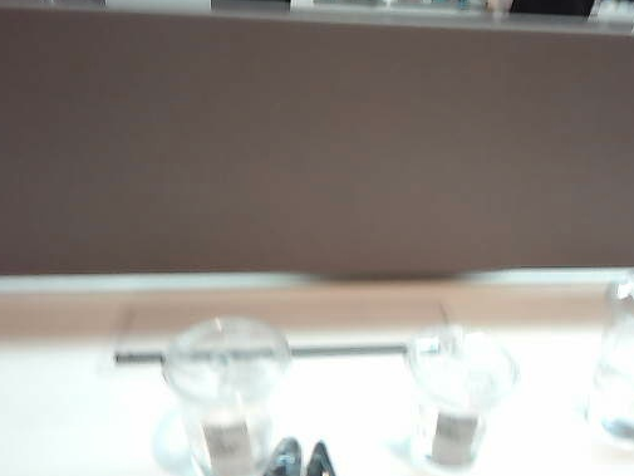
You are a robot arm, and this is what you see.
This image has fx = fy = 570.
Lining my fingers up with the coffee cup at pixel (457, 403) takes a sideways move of 81 millimeters to the right.
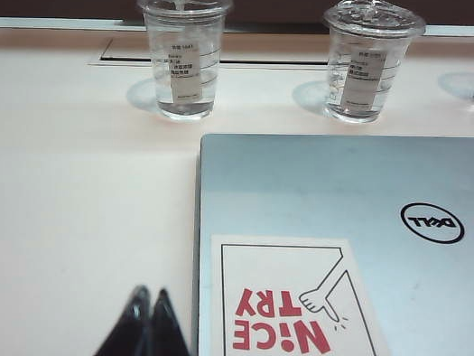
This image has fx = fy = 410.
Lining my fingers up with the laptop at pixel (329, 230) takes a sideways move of 102 millimeters to the right.
